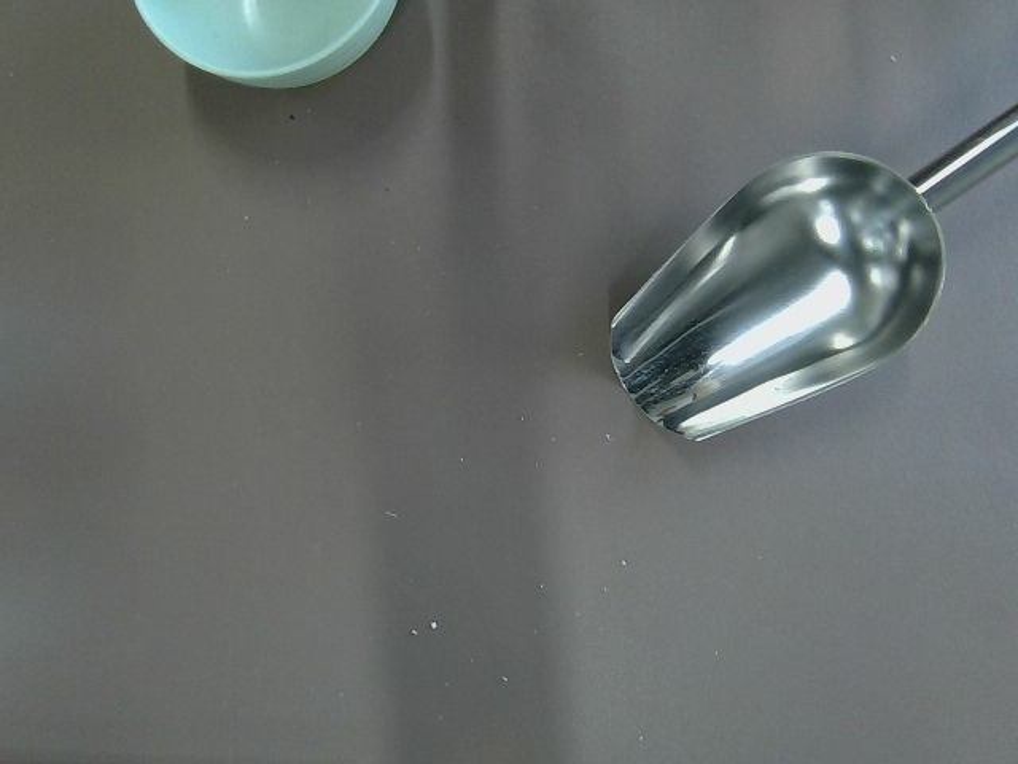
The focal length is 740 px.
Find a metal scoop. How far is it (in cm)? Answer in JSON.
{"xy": [780, 296], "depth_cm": 33.1}
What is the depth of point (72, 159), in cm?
40.6
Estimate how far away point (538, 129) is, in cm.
37.1
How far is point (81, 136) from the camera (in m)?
0.41
